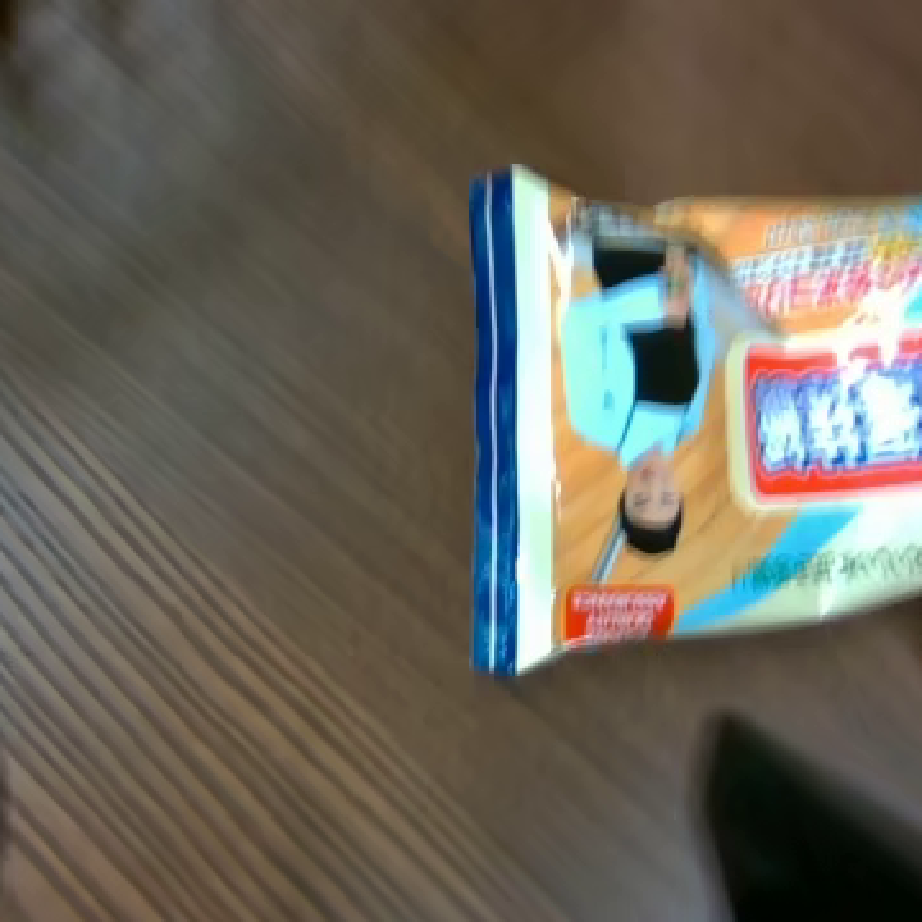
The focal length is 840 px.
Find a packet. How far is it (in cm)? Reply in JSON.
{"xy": [820, 395], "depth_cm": 23.0}
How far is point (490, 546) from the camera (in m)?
0.231
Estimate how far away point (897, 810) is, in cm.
26.2
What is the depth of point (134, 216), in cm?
25.3
